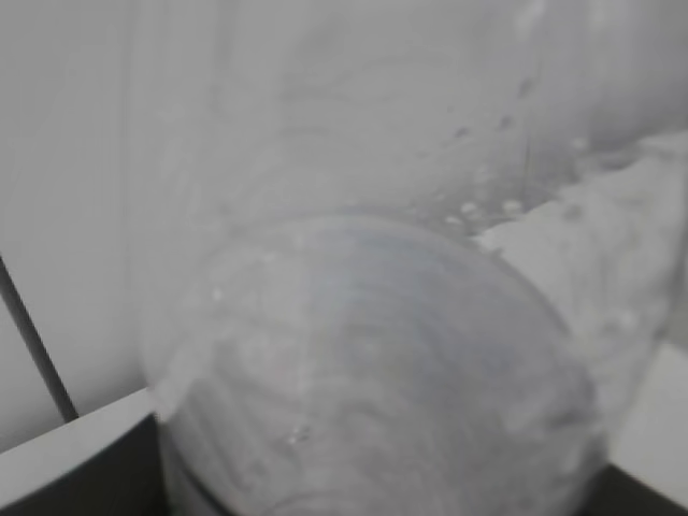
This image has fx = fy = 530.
distance the surface at (16, 483) and the surface at (94, 77)
Measure in cm.
roughly 19.7 centimeters
The surface at (114, 370) closer than the surface at (94, 77)? (Y/N)
N
What depth would a depth sensor at the camera report for the surface at (84, 159)? Measure in cm.
roughly 27.3 centimeters
Find the distance between the surface at (16, 483) and the camera. Measure in cm.
roughly 24.8 centimeters
